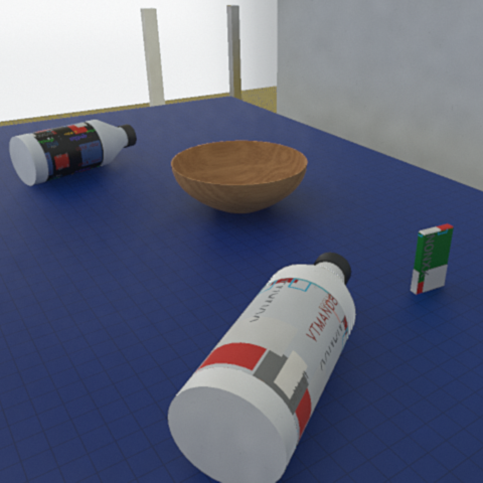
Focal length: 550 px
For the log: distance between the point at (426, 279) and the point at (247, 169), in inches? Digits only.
11.5

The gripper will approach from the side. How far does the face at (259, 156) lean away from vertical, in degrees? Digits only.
28

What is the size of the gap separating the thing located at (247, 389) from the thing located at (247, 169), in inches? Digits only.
5.5

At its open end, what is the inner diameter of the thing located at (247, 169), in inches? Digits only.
5.7

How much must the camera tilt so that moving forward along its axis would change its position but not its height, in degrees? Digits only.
27

